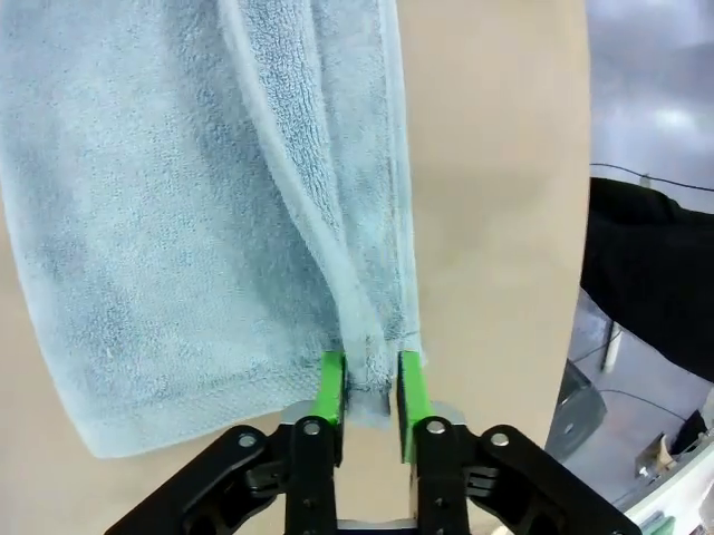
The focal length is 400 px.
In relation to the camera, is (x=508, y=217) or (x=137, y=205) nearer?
(x=137, y=205)

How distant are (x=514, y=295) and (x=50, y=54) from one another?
0.748ft

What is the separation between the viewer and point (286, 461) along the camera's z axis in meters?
0.10

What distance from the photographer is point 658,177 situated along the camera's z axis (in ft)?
4.47

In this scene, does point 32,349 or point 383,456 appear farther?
point 383,456

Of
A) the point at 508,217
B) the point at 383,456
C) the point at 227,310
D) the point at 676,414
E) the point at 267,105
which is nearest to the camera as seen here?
the point at 267,105

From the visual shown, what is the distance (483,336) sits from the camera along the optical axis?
19.5cm

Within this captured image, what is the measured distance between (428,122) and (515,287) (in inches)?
3.62

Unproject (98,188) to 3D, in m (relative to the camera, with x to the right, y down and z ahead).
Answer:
(-0.090, -0.030, 0.118)

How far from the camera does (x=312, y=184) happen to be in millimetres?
135

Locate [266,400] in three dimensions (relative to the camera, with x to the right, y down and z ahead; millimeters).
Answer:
(-37, 50, 156)

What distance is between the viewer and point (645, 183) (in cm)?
134.6

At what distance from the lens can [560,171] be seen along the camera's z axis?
17.7 cm

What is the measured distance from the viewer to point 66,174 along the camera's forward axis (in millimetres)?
112

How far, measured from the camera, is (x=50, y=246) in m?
0.12

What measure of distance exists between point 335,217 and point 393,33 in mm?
77

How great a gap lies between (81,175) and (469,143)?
0.497 feet
